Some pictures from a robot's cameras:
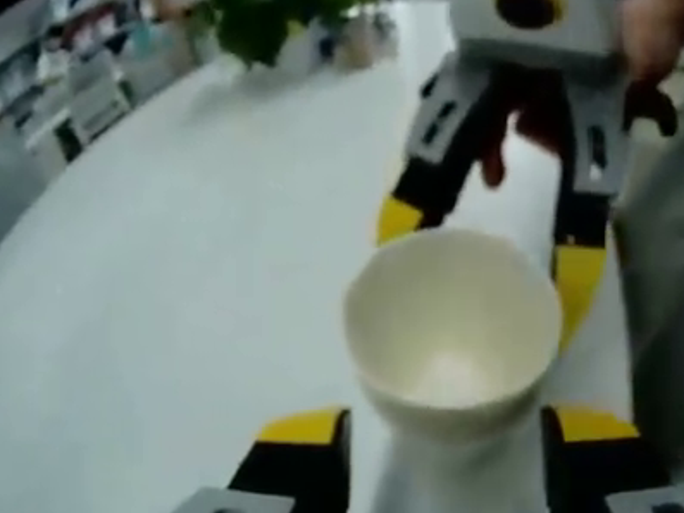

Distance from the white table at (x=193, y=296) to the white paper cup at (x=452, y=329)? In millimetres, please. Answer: Around 262 millimetres.
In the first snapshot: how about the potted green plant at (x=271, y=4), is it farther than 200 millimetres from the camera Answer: Yes.
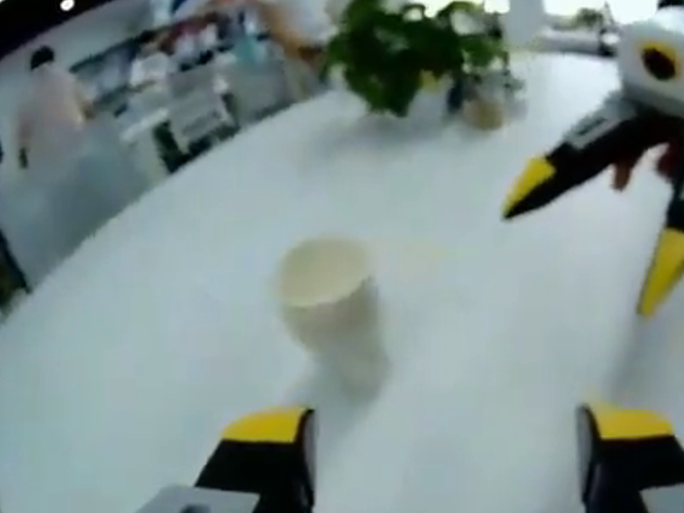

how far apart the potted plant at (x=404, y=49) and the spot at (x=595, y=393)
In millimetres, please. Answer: Around 597 millimetres.
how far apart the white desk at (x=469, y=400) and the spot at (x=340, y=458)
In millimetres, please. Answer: Around 111 millimetres.
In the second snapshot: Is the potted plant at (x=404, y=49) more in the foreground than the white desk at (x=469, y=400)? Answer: No.
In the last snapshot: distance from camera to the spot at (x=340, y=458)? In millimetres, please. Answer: Around 251 millimetres.
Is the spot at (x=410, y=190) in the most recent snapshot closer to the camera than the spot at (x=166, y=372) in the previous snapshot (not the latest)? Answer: No.
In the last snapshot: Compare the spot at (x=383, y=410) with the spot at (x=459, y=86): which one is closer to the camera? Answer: The spot at (x=383, y=410).
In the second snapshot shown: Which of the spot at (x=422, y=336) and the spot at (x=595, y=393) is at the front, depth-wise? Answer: The spot at (x=595, y=393).
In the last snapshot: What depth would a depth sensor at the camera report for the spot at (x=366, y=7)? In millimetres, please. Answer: Around 649 millimetres.
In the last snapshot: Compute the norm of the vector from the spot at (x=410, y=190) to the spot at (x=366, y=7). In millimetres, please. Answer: Around 444 millimetres.
